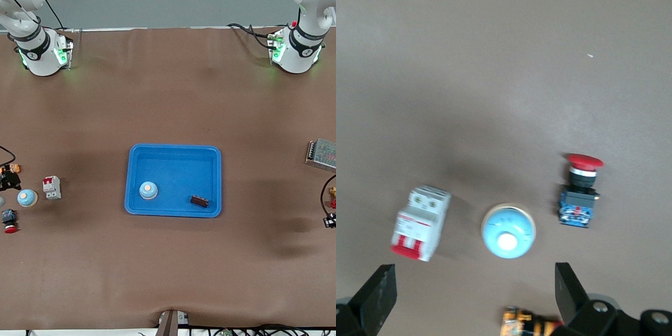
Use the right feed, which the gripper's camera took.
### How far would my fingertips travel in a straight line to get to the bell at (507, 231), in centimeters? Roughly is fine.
14cm.

